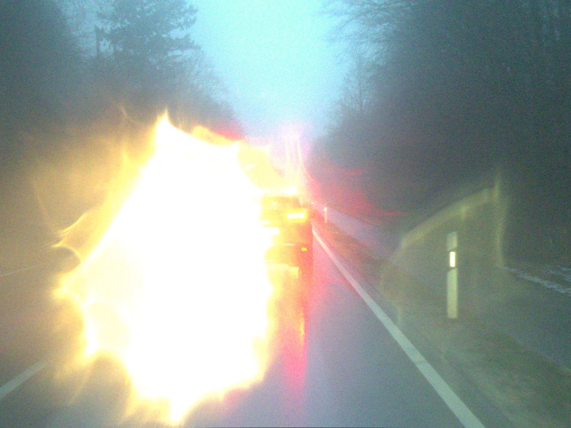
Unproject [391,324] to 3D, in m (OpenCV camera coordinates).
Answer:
(1.28, 1.33, 14.72)

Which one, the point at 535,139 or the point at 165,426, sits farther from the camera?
the point at 535,139

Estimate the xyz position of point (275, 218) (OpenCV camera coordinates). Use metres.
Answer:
(-0.17, 0.07, 20.86)

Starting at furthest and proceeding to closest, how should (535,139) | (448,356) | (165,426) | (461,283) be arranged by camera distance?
(535,139) → (461,283) → (448,356) → (165,426)

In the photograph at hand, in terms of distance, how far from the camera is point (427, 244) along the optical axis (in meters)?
15.1

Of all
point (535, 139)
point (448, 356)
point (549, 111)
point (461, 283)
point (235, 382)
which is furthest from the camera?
point (535, 139)

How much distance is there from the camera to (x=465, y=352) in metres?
12.0

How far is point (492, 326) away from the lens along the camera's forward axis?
14808 mm

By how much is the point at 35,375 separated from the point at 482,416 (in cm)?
392

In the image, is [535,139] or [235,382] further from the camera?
[535,139]

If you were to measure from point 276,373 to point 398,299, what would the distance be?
3323 mm

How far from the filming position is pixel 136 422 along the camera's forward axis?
8.15 metres

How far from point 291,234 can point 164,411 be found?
12521 mm

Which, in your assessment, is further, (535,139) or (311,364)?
(535,139)

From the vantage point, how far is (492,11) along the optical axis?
128ft

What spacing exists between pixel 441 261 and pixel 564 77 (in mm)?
24785

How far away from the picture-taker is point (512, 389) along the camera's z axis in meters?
9.91

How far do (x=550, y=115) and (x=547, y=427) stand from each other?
38270 millimetres

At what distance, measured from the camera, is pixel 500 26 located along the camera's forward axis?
40.0 meters

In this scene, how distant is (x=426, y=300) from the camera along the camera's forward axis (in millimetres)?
17995

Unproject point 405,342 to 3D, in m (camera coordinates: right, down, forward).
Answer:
(1.27, 1.35, 12.98)

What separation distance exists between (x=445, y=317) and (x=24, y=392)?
22.7ft

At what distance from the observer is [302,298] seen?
824 inches
